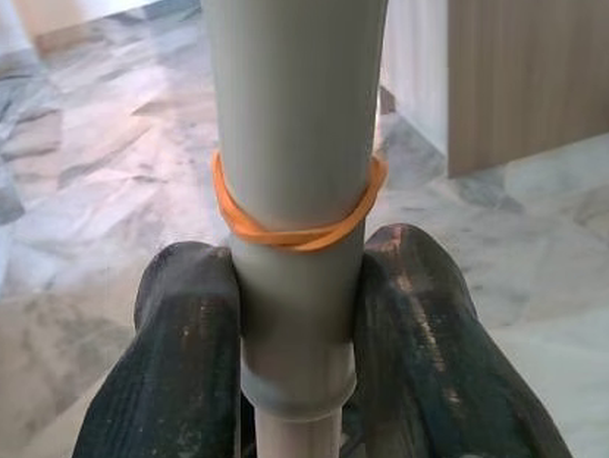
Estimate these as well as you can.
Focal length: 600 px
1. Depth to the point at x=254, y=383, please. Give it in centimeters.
Around 10.5 cm
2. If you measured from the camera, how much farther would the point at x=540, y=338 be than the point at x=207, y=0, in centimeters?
Around 94.2 cm
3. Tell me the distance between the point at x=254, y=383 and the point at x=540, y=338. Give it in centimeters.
Around 99.6 cm
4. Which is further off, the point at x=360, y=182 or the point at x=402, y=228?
The point at x=402, y=228
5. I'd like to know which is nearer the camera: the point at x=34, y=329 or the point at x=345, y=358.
The point at x=345, y=358
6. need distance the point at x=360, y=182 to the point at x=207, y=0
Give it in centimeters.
Around 3.0 cm
